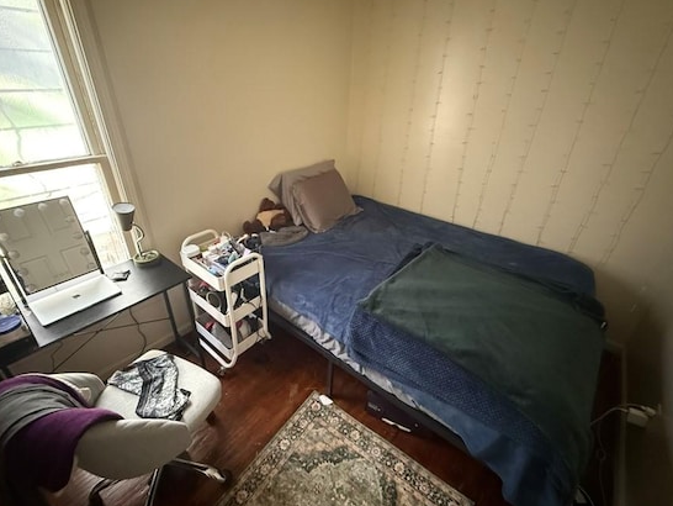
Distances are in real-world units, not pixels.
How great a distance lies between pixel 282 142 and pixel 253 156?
0.28m

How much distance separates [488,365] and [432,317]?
0.90ft

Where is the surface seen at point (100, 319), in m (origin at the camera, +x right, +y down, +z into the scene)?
(-0.96, 0.27, 1.24)

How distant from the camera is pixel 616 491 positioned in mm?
1433

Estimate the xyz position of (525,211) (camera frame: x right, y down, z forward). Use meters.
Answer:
(1.29, -0.29, 2.18)

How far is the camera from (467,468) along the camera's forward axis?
1.50 metres

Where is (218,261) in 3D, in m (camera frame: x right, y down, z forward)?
(-0.62, 0.04, 1.60)

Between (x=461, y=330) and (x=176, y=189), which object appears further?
(x=176, y=189)

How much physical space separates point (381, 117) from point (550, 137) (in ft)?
3.89

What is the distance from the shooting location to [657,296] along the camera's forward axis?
187 centimetres

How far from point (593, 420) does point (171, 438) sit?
203 centimetres

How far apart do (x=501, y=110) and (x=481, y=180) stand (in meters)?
0.46

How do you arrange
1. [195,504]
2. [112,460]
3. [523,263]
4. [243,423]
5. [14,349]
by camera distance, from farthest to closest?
[523,263] → [243,423] → [195,504] → [14,349] → [112,460]

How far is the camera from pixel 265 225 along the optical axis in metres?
2.21

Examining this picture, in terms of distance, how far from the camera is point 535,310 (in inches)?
56.0

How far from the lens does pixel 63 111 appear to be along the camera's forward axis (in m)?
1.34

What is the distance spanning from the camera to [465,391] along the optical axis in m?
1.18

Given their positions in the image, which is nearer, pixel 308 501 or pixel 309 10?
pixel 308 501

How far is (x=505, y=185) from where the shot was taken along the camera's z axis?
2189 mm

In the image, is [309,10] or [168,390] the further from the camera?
[309,10]

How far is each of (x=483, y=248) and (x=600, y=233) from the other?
2.14 ft

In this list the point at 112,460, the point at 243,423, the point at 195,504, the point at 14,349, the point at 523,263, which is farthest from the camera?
the point at 523,263

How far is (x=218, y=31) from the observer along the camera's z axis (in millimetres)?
1657
